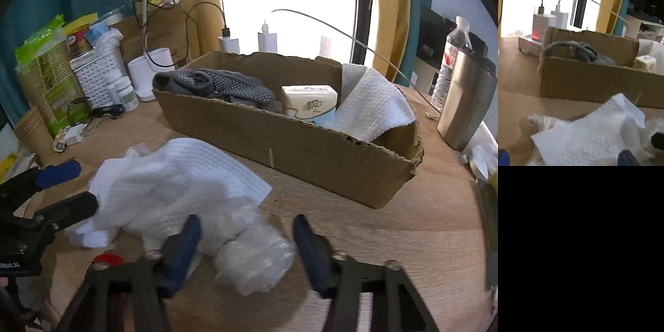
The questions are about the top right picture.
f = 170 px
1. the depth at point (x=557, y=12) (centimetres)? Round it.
Maybe 38 centimetres.
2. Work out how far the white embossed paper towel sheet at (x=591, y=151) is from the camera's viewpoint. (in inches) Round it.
I'd say 5 inches.
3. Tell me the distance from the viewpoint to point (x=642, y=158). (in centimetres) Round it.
15 centimetres or so.
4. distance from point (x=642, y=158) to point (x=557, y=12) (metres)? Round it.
About 0.36 metres apart.
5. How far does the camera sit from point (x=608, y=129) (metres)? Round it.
That's 0.14 metres.
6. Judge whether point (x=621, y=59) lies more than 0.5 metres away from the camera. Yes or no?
No
